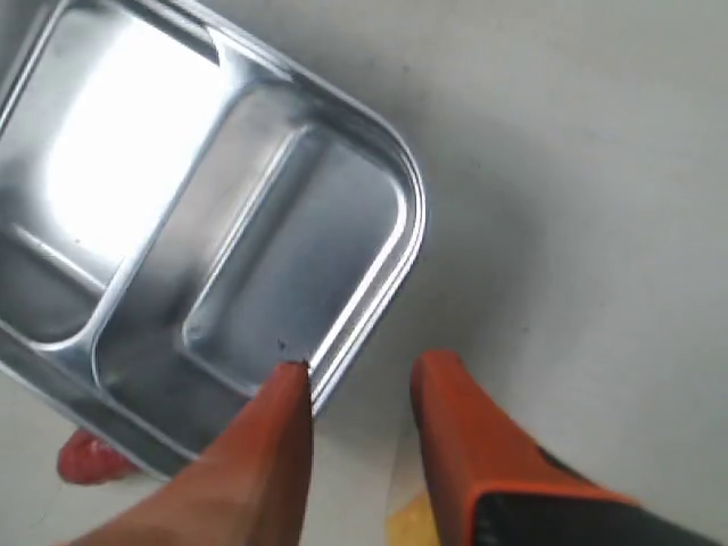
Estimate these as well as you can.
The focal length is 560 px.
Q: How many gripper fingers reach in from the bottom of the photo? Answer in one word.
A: Two
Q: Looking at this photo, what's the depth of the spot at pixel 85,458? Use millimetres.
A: 251
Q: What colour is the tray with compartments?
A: The tray is a shiny silver colour.
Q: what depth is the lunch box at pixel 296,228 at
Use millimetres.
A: 248
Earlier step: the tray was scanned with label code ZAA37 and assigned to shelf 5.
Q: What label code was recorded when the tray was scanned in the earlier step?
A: Label code ZAA37
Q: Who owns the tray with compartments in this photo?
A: The photo can't tell.
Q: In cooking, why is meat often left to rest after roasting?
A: Resting lets the juices settle back through the meat, so less runs out when it is carved.
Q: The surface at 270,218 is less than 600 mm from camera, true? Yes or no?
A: Yes
